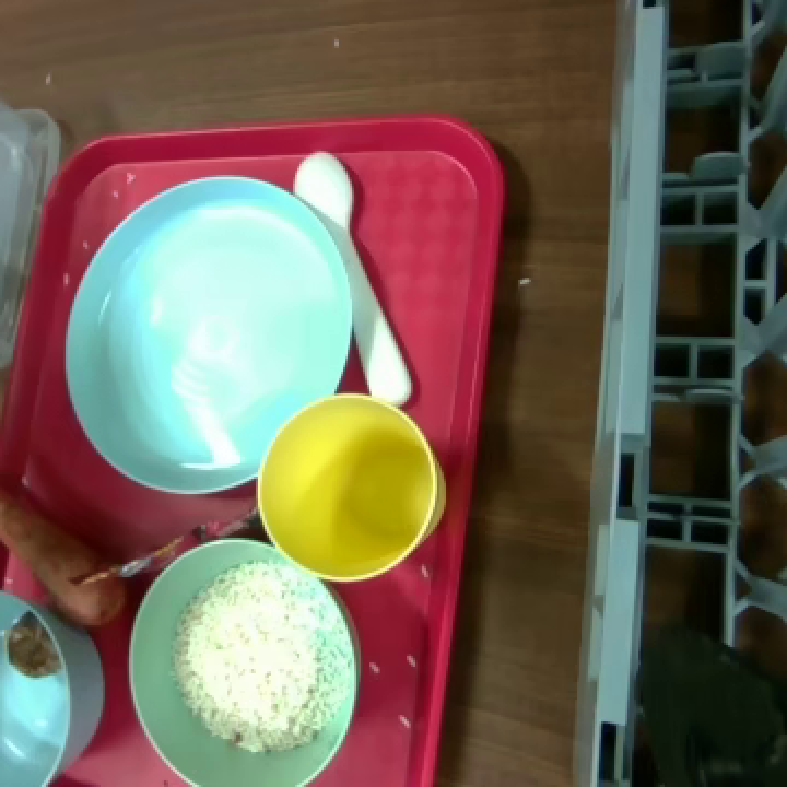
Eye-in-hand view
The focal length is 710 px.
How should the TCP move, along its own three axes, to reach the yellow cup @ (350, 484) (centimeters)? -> The gripper should go 2 centimeters to the right, 12 centimeters down and 24 centimeters forward.
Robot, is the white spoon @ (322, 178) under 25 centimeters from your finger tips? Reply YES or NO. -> NO
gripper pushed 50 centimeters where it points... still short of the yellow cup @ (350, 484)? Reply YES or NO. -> NO
